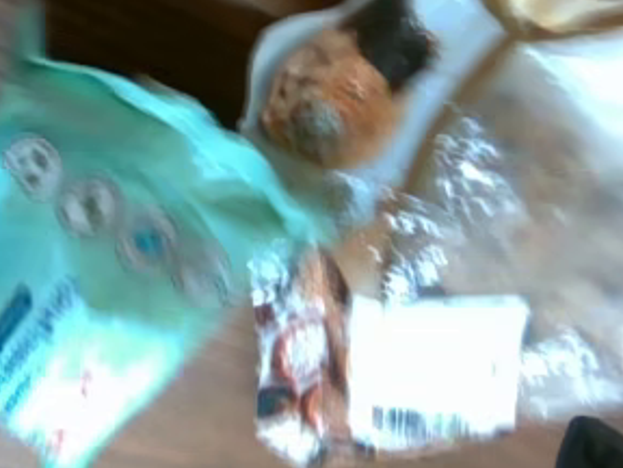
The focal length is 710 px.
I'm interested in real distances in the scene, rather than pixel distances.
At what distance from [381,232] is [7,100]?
0.281ft

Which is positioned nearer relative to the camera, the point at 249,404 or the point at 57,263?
the point at 57,263

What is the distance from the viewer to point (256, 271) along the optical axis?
0.503 feet

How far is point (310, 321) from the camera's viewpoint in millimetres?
161

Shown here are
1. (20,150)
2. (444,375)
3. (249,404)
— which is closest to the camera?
(20,150)

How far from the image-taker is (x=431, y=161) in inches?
6.04

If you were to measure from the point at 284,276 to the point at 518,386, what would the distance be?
0.213ft

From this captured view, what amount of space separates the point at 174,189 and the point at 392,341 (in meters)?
0.060

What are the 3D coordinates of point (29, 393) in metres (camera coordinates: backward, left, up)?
(-0.156, 0.066, -0.037)

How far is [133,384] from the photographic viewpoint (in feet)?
0.519

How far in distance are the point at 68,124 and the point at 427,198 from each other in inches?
3.08

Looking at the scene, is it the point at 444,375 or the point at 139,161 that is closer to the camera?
the point at 139,161

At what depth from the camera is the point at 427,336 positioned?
0.165 metres

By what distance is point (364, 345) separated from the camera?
0.163 m

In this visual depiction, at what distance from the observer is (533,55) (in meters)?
0.152

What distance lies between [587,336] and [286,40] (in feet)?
0.326

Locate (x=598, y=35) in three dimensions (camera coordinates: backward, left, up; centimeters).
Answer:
(-15.3, -5.7, 4.0)

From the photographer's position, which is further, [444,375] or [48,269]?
[444,375]

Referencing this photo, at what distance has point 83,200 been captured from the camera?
0.148 meters

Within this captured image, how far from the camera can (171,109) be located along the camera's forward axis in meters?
0.145

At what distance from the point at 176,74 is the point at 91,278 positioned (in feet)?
0.170

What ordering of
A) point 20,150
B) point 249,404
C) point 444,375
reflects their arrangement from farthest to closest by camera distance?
point 249,404, point 444,375, point 20,150

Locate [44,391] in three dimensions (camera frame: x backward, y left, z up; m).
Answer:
(-0.156, 0.062, -0.037)
